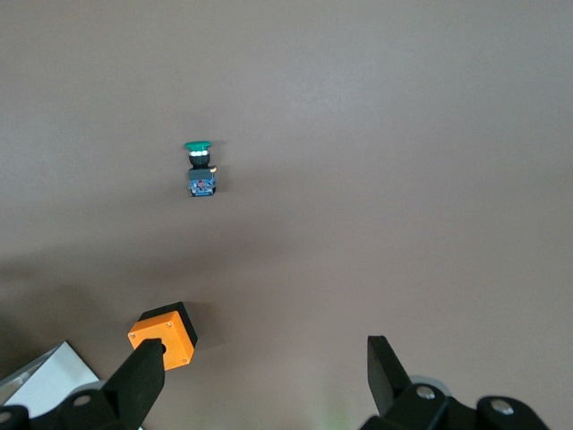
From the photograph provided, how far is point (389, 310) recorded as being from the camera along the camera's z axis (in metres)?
0.596

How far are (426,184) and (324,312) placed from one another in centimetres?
26.8

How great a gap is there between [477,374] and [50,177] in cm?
80.0

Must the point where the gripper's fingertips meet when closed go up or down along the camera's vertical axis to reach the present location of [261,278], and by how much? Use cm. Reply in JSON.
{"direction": "down", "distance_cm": 4.2}

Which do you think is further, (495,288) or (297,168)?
(495,288)

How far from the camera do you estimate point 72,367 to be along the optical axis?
1.845 feet

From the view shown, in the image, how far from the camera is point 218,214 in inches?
21.38

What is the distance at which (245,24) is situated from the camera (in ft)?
1.568

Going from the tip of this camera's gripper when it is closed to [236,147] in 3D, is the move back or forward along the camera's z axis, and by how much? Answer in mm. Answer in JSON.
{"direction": "forward", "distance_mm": 355}

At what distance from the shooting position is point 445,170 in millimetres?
540

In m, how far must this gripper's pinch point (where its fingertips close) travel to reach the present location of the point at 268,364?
0.494

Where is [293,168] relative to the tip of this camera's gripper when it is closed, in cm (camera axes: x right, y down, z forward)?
(1.8, -13.2, 36.6)

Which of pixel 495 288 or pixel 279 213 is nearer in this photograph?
pixel 279 213

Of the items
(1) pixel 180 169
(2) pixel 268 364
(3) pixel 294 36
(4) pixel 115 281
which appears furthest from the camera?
(2) pixel 268 364

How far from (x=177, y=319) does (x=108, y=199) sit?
0.214 m

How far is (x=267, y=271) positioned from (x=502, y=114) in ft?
1.440

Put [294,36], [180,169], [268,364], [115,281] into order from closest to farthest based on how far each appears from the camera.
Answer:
[294,36]
[180,169]
[115,281]
[268,364]

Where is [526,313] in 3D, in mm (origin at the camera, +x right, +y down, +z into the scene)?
(422, 171, 608)

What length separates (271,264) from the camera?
1.861ft

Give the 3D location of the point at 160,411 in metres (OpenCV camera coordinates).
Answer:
(-0.234, 0.358, 0.629)

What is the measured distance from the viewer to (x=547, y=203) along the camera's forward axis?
0.559 metres

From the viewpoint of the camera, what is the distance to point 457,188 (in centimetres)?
54.8

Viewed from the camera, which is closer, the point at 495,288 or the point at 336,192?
the point at 336,192

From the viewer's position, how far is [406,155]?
53.2 cm

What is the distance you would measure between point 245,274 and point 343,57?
1.191 feet

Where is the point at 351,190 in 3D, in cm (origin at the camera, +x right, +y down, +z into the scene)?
(9.8, -4.1, 54.2)

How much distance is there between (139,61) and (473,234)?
1.893 feet
